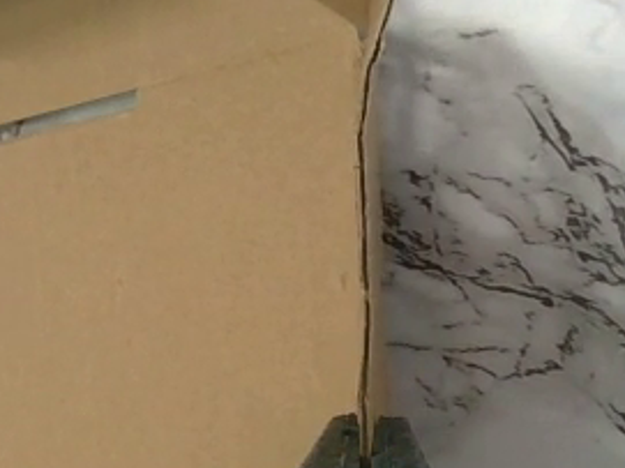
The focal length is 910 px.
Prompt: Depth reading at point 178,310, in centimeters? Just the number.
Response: 21.1

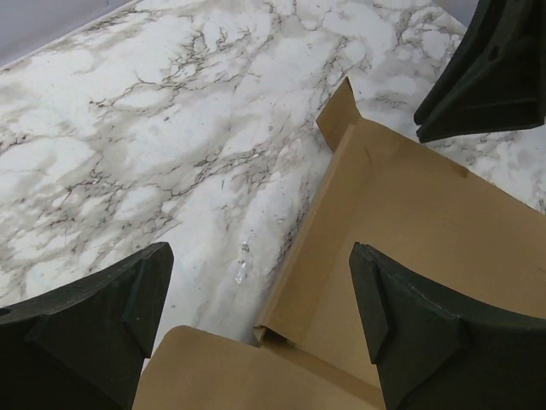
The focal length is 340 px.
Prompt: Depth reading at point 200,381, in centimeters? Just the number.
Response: 19.6

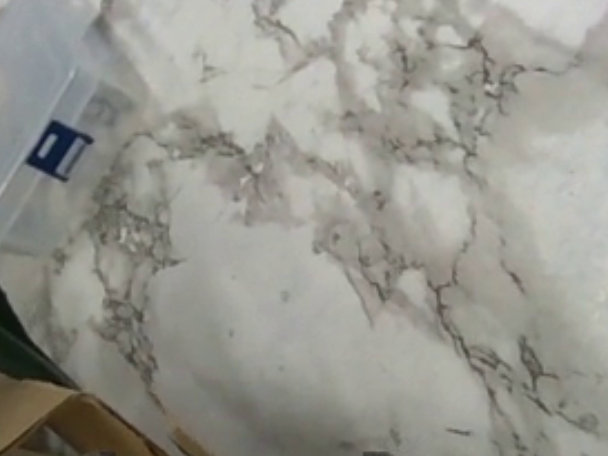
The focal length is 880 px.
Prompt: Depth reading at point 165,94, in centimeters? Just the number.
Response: 44.3

